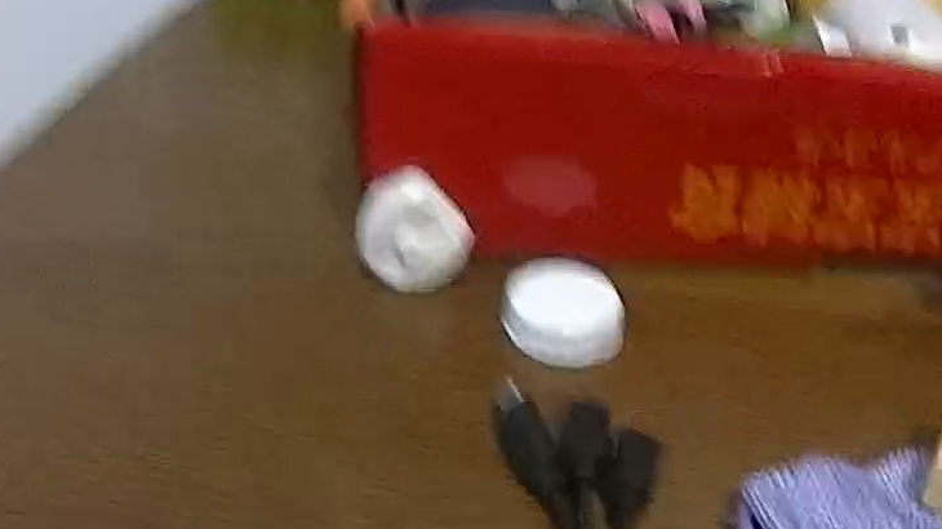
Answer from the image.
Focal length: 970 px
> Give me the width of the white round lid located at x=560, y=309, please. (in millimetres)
The estimated width of the white round lid located at x=560, y=309 is 30 mm.
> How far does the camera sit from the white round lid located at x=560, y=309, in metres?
In camera coordinates, the white round lid located at x=560, y=309 has a depth of 0.240 m.
